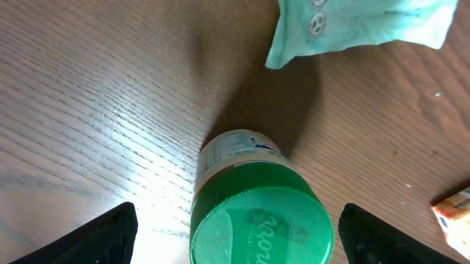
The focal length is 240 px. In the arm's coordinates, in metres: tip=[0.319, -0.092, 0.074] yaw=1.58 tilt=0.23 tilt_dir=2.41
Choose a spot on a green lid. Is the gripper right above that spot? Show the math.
Green lid: pixel (261, 222)
Spot straight below the gripper: (233, 214)
Gap right in the picture ≈ 0.011 m
Gap up in the picture ≈ -0.004 m
Picture right, in the arm's axes = (cos(yaw), sin(yaw)) = (cos(1.58), sin(1.58)) = (-0.009, 1.000)
Picture up, in the arm's axes = (-sin(yaw), cos(yaw)) = (-1.000, -0.009)
Move = gap right × picture right + gap up × picture up = 0.011 × (-0.009, 1.000) + (-0.004) × (-1.000, -0.009) = (0.004, 0.011) m
Target = tip + move = (0.319, -0.092) + (0.004, 0.011) = (0.323, -0.081) m
Length of the move = √(0.004² + 0.011²) = 0.012 m
Lined up (within 0.02 m)? 0.012 < 0.02, so yes
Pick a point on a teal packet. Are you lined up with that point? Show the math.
Teal packet: pixel (324, 26)
Spot straight below the gripper: (233, 214)
Gap right in the picture ≈ 0.058 m
Gap up in the picture ≈ 0.079 m
Picture right, in the arm's axes = (cos(yaw), sin(yaw)) = (cos(1.58), sin(1.58)) = (-0.009, 1.000)
Picture up, in the arm's axes = (-sin(yaw), cos(yaw)) = (-1.000, -0.009)
Move = gap right × picture right + gap up × picture up = 0.058 × (-0.009, 1.000) + 0.079 × (-1.000, -0.009) = (-0.080, 0.057) m
Target = tip + move = (0.319, -0.092) + (-0.080, 0.057) = (0.239, -0.035) m
Length of the move = √((-0.080)² + 0.057²) = 0.098 m
Lined up (within 0.02 m)? 0.098 ≥ 0.02, so no
